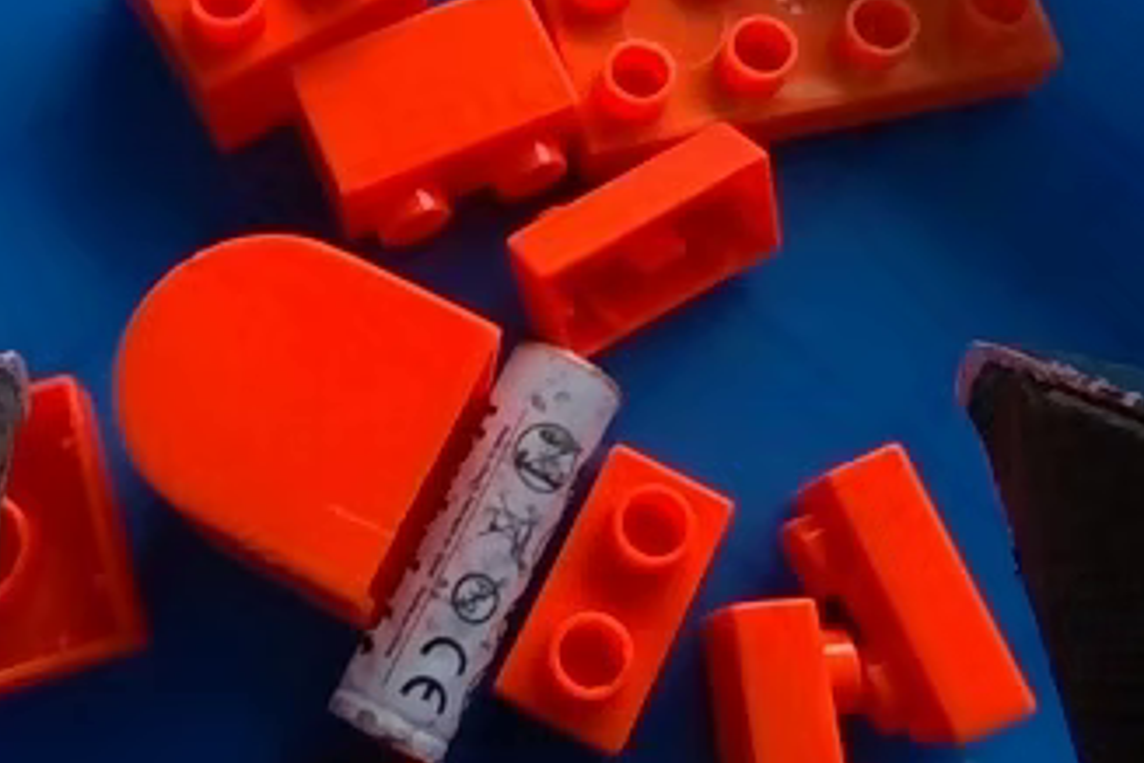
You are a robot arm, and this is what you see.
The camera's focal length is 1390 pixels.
The breadth of the rounded orange block at [302, 390] is about 3 centimetres.
